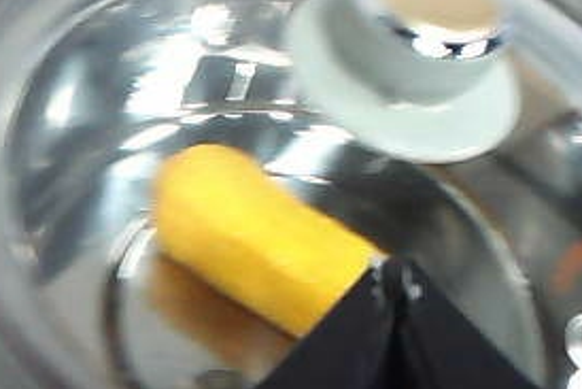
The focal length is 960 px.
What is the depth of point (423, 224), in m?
0.36
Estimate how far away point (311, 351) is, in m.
0.10
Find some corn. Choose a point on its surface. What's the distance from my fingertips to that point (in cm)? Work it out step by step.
Where the fingertips would meet: at (393, 292), depth ≈ 13.3 cm
Corn: at (230, 224), depth ≈ 32.4 cm
Ahead = object depth - fingertip depth = 32.4 - 13.3 = 19.1 cm
Right of the fingertips ≈ -5.5 cm
Down from the fingertips ≈ 1.6 cm
Distance = √(ahead² + right² + down²) = √(19.1² + (-5.5)² + 1.6²) = 19.9 cm
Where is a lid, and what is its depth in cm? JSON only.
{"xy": [404, 83], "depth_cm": 25.3}
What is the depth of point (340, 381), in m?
0.10
